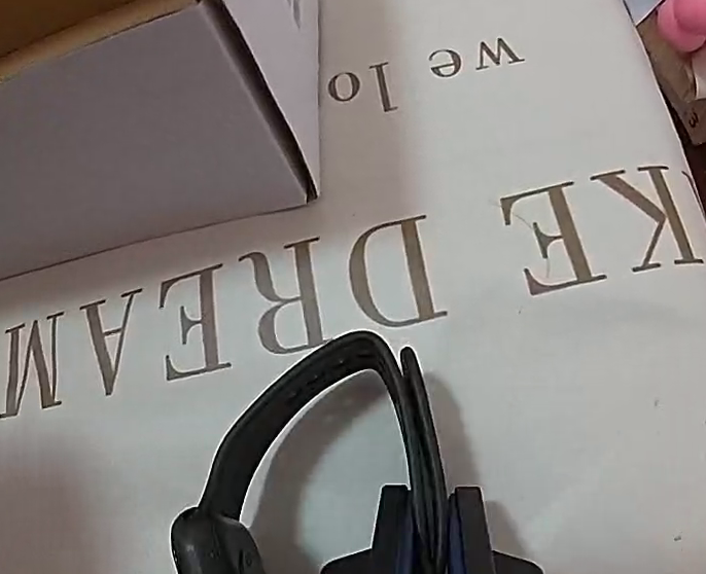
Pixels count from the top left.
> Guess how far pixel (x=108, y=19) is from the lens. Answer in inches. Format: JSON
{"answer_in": 8.7}
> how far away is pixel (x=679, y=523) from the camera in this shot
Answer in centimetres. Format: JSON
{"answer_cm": 11.2}
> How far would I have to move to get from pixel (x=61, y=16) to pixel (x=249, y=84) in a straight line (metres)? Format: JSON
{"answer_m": 0.156}
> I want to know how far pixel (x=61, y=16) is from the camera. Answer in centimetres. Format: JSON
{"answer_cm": 22.2}
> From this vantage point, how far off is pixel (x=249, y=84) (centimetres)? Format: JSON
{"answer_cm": 12.3}
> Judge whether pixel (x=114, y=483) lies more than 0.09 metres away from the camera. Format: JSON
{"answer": true}
